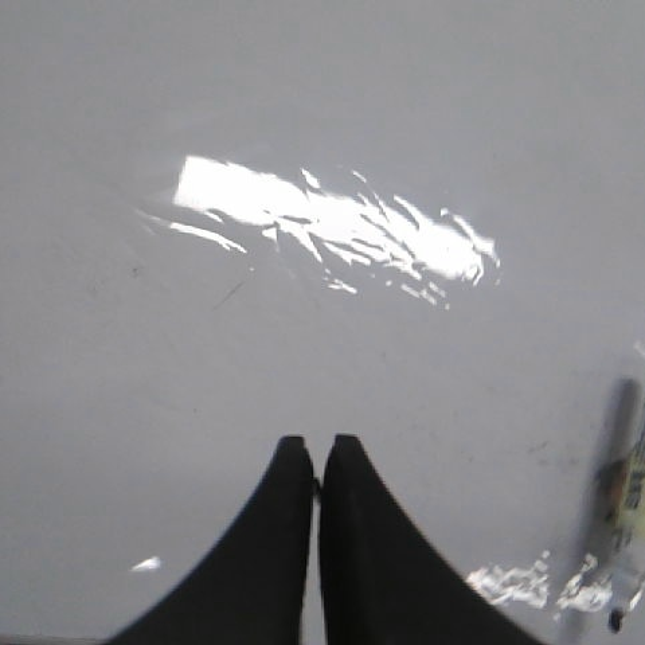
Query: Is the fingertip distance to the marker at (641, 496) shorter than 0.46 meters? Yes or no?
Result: Yes
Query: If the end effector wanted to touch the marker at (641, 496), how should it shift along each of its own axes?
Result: 0.144 meters to the right, 0.115 meters down and 0.147 meters forward
